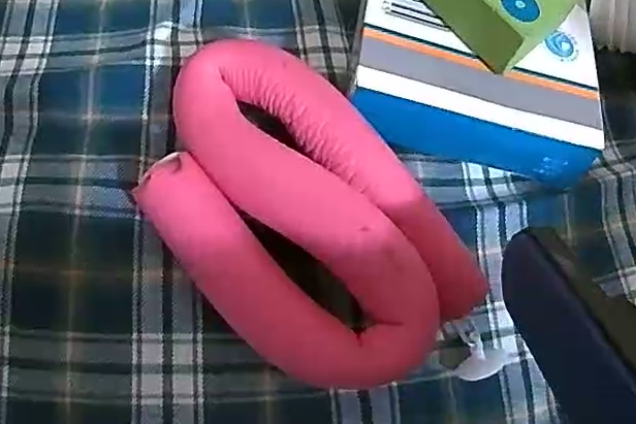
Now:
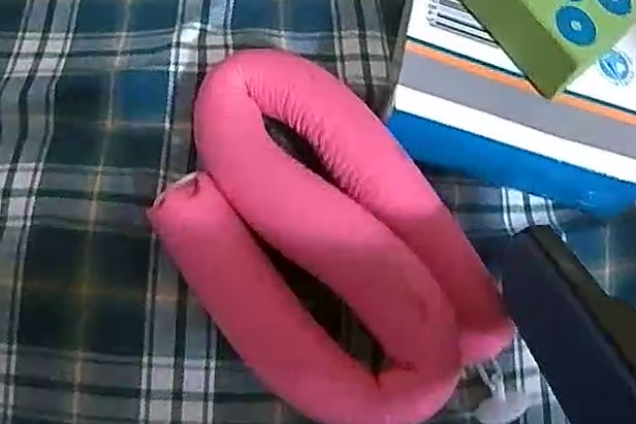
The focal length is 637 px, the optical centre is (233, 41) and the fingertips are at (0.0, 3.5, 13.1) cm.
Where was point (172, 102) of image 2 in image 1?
[149, 94]
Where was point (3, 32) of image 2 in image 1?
out of view
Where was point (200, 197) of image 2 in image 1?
[182, 174]
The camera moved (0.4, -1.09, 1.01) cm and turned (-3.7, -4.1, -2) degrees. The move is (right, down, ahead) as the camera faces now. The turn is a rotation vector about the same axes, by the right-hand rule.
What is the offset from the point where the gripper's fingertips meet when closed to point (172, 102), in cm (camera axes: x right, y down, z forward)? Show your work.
Same point in image 1: (149, 94)
Lens distortion: small
With the camera's turn undone = (149, 94) rotated by (3.7, 4.1, 2) degrees = (194, 50)
Parallax in y = 50 - 102 = -52 px
Pixels from centre = 50 - 41 = 9 px
Depth = (focal length * move down - pixels from centre * move ahead) / parallax = (637 * (-1.09) - 9 * 1.01) / (-52) = (-694.33 - 9.09) / (-52) = -703.42 / (-52) = 13.5 cm
Right of the camera = (x - centre x) * depth / focal length = (172 - 233) * 13.5 / 637 = -1.3 cm
Down from the camera = (y - centre y) * depth / focal length = (102 - 41) * 13.5 / 637 = 1.3 cm
Offset = (right, down, depth) - fingertips = (-1.3, 1.3, 13.5) - (0.0, 3.5, 13.1) = (-1.3, -2.2, 0.4) cm
Would the fingertips close on that exact spot? no
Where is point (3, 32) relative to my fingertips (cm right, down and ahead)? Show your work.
Same point in image 1: out of view, so can't triangulate
Estimated depth: about 14.8 cm
Right of the camera: about -5.6 cm
Down from the camera: about -0.2 cm
Offset = (right, down, depth) - fingertips = (-5.6, -0.2, 14.8) - (0.0, 3.5, 13.1) = (-5.6, -3.7, 1.7) cm
Would the fingertips close on that exact spot? no
